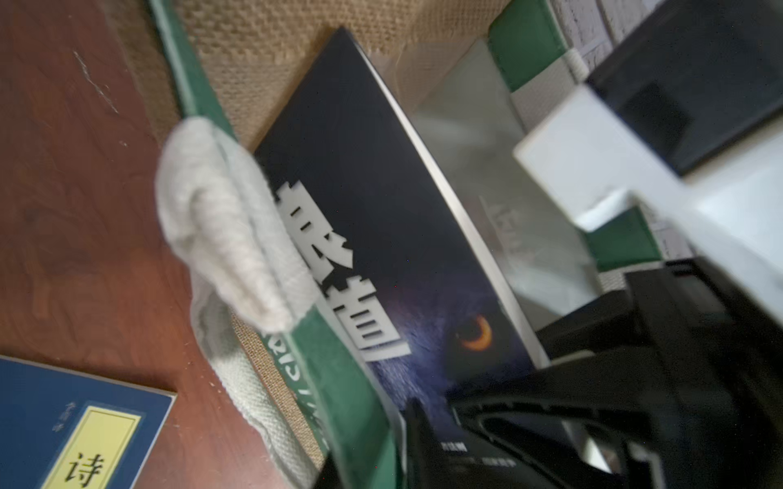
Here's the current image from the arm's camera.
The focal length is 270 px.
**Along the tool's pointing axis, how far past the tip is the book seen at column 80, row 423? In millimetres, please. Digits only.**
52

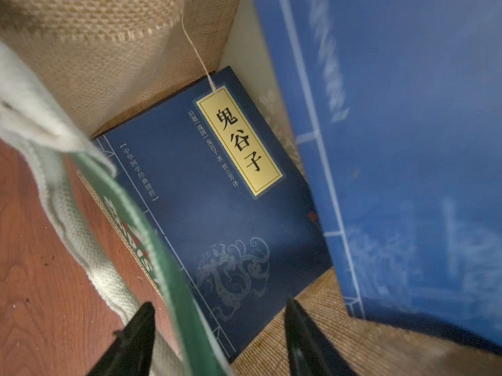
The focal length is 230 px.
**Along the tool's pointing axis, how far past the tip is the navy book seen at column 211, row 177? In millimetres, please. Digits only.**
119

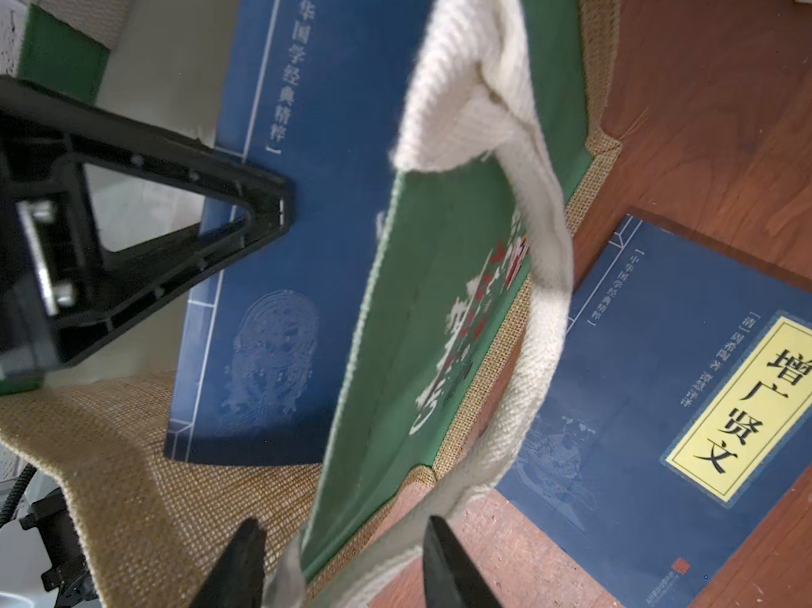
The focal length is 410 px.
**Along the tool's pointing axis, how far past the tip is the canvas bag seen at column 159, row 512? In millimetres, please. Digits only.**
51

